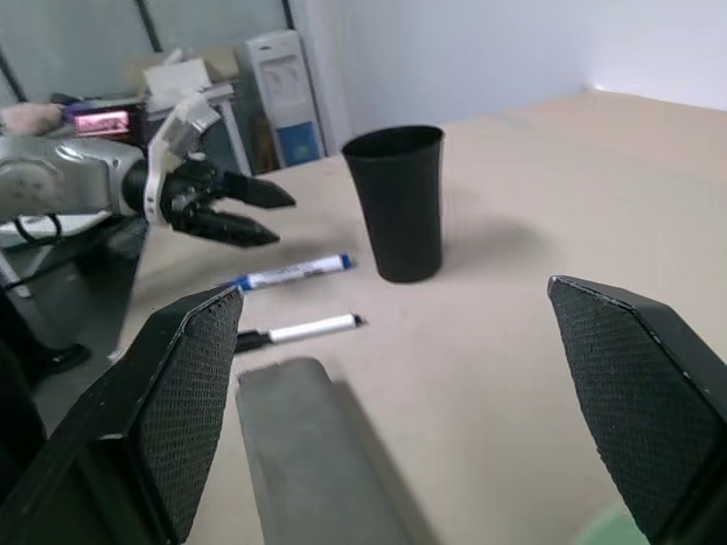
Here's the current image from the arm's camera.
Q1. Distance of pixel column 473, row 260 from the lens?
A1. 38.9 cm.

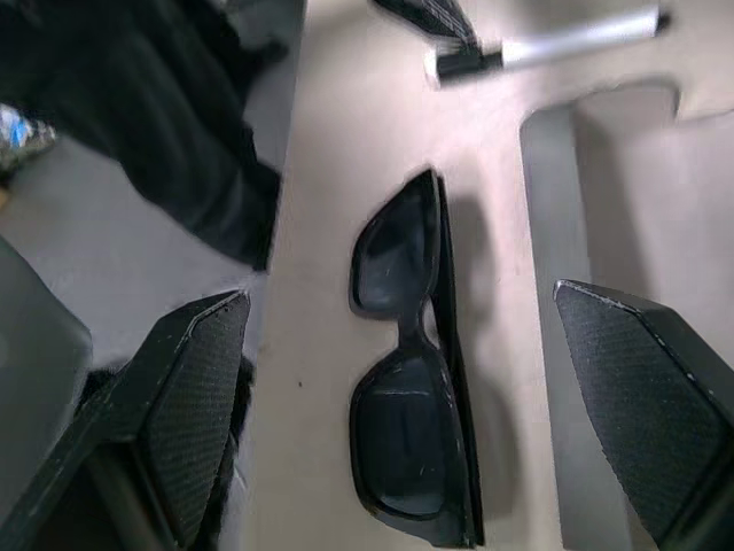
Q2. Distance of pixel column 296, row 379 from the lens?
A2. 18.6 cm.

